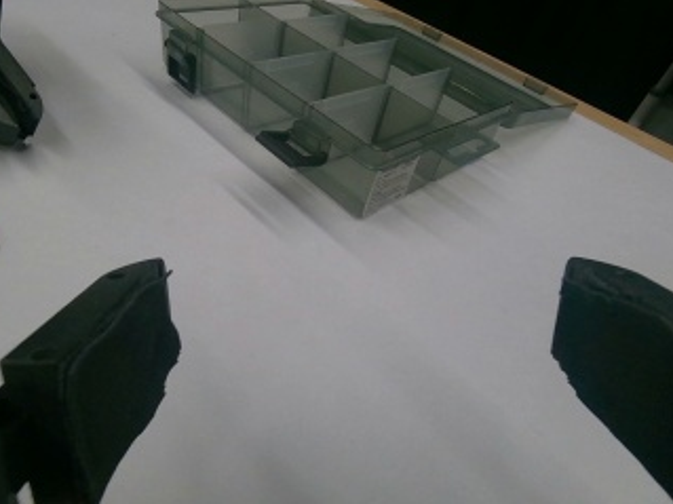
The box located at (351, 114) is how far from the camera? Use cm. Around 25.4 cm.
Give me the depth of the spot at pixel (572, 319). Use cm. Around 8.7 cm.
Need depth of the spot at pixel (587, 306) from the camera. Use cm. Around 8.2 cm.
